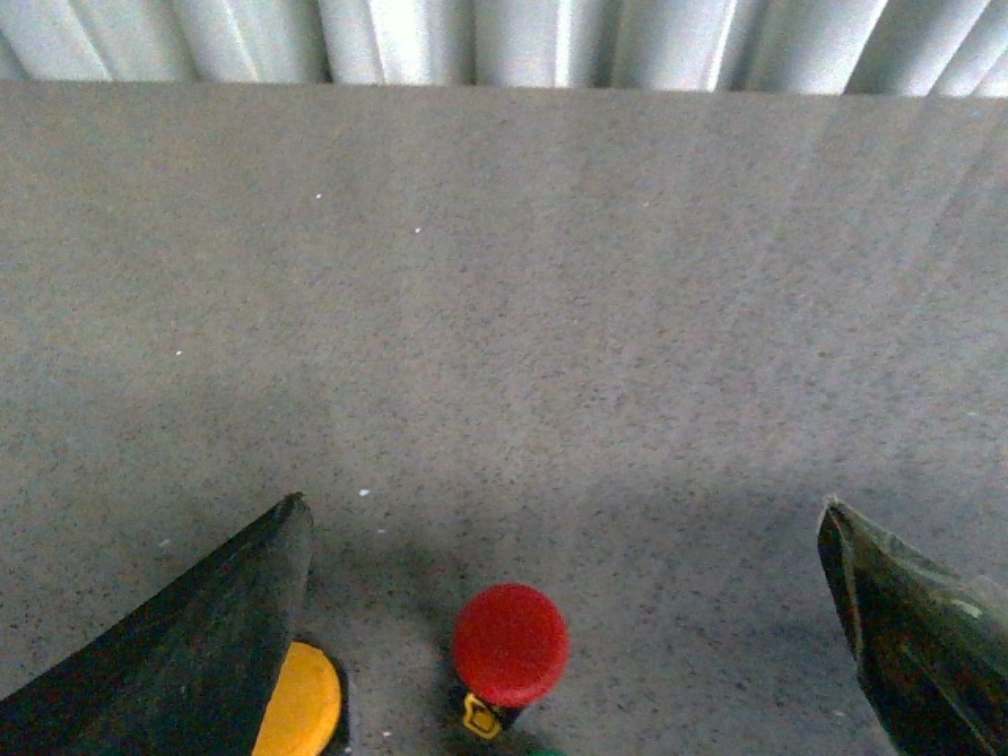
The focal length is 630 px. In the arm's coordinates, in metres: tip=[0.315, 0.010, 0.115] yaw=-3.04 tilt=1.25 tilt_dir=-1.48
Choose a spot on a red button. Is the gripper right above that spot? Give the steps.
Red button: pixel (511, 641)
Going straight down, the gripper lands at: (510, 712)
Error right in the image: about 0.000 m
Error up in the image: about 0.019 m
Image right, in the arm's axes = (cos(yaw), sin(yaw)) = (cos(-3.04), sin(-3.04)) = (-0.995, -0.101)
Image up, in the arm's axes = (-sin(yaw), cos(yaw)) = (0.101, -0.995)
Move = error right * image right + error up * image up = 0.000 * (-0.995, -0.101) + 0.019 * (0.101, -0.995) = (0.002, -0.019) m
Target = tip + move = (0.315, 0.010) + (0.002, -0.019) = (0.317, -0.009) m
Distance to move = sqrt(0.002^2 + (-0.019)^2) = 0.019 m
Lined up (within 0.02 m)? 0.019 < 0.02, so yes
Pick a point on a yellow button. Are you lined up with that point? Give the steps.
Yellow button: pixel (303, 701)
Going straight down, the gripper lands at: (510, 712)
Error right in the image: about -0.063 m
Error up in the image: about 0.002 m
Image right, in the arm's axes = (cos(yaw), sin(yaw)) = (cos(-3.04), sin(-3.04)) = (-0.995, -0.101)
Image up, in the arm's axes = (-sin(yaw), cos(yaw)) = (0.101, -0.995)
Move = error right * image right + error up * image up = -0.063 * (-0.995, -0.101) + 0.002 * (0.101, -0.995) = (0.063, 0.004) m
Target = tip + move = (0.315, 0.010) + (0.063, 0.004) = (0.378, 0.014) m
Distance to move = sqrt(0.063^2 + 0.004^2) = 0.063 m
Lined up (within 0.02 m)? 0.063 >= 0.02, so no
